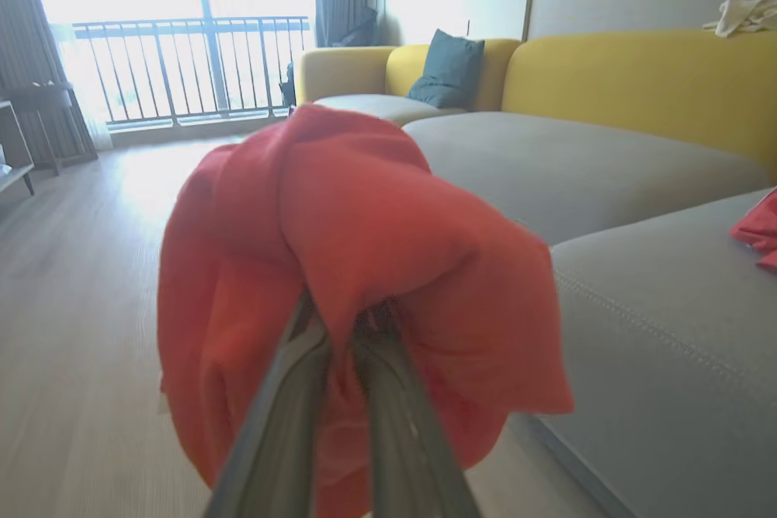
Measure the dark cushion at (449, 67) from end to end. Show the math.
Real size: about 34.7 cm
Endpoints: (436, 107), (460, 38)
Size in pixels = sqrt((460 - 436)^2 + (107 - 38)^2) = 73 px
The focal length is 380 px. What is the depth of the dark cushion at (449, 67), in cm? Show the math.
Depth = focal length * real size / size in pixels = 380 * 34.7 / 73 = 180.6 cm
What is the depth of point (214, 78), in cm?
326.4
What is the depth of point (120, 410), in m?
0.76
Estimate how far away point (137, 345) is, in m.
0.94
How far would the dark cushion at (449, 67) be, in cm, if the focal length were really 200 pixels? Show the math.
Depth = focal length * real size / size in pixels = 200 * 34.7 / 73 = 95.1 cm
